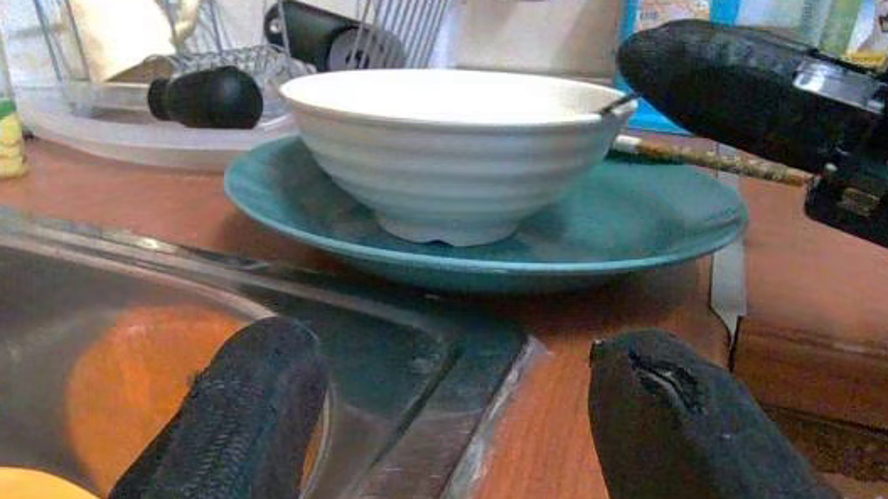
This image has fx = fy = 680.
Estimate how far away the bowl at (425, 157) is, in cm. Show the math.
Actual span: about 12.1 cm
Endpoints: (315, 157), (602, 157)
Apparent span = 602 - 315 = 287 px
Depth = focal length * actual span / apparent span = 680 * 12.1 / 287 = 28.7 cm
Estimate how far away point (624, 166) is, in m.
0.382
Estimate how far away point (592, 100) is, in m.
0.343
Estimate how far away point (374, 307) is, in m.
0.267
